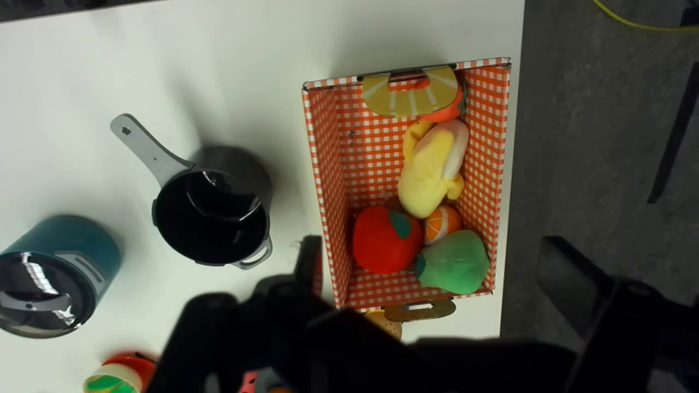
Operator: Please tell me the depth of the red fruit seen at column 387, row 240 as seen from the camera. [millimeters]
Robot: Its depth is about 438 millimeters.
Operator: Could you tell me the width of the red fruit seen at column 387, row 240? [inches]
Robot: Roughly 3.2 inches.
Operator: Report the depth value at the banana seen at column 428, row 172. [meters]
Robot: It's about 0.415 meters away.
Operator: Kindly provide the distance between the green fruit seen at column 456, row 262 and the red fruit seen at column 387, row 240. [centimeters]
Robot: roughly 7.5 centimeters
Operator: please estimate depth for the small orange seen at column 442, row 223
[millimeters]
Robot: Roughly 469 millimeters.
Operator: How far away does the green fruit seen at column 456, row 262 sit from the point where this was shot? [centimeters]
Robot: Around 41.8 centimeters.
